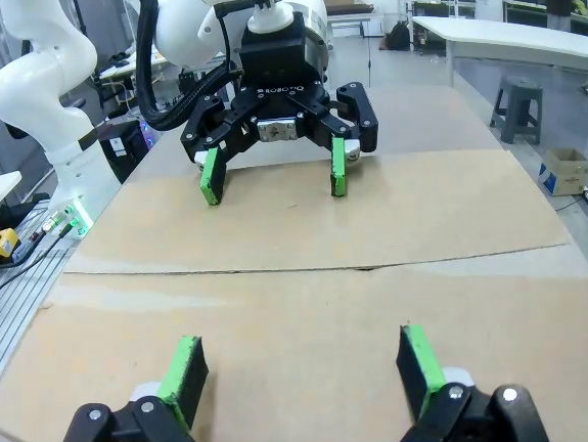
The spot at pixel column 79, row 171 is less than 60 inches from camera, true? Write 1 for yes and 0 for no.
1
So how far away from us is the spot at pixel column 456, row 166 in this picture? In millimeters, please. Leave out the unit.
266
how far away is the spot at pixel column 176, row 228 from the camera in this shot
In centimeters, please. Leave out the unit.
24.9
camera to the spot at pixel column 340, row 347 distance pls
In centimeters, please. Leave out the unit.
14.8
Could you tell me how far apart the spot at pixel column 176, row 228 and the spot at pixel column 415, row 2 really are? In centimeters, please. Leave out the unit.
401.2
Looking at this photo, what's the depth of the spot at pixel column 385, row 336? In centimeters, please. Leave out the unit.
14.9
